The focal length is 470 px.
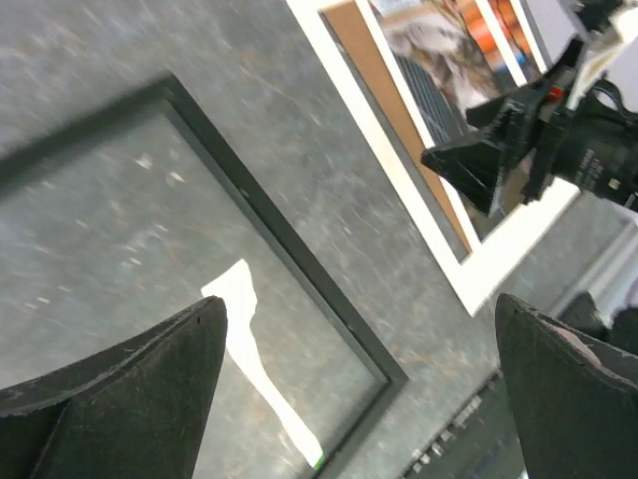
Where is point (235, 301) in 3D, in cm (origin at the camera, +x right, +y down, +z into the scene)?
(-6.6, 5.0, 38.0)

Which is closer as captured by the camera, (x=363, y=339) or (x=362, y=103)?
(x=363, y=339)

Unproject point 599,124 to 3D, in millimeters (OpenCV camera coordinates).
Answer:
(178, -73, 279)

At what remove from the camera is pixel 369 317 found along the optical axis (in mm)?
439

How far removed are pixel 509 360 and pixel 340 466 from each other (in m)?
0.32

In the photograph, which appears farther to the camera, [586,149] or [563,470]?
[586,149]

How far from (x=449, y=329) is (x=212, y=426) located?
0.844 ft

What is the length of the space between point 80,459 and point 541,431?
0.309ft

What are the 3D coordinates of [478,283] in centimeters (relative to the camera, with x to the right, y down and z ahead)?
(18.2, 5.0, 51.5)

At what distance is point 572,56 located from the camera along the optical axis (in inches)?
12.12

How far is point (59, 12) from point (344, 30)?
0.824 feet

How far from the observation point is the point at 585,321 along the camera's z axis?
0.59 metres

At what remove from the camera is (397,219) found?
18.65 inches

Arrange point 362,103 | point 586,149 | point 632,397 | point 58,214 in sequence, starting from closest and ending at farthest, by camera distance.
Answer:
point 632,397, point 586,149, point 58,214, point 362,103

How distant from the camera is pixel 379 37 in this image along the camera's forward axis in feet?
1.63

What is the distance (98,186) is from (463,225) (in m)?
0.36

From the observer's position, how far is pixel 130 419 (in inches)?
3.58

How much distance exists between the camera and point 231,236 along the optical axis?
387mm

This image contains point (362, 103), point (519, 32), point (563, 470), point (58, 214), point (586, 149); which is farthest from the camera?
point (519, 32)

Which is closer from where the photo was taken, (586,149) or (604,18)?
(604,18)

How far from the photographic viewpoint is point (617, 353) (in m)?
0.09

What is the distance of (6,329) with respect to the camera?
30.8cm

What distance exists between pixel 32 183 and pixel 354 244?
255 millimetres
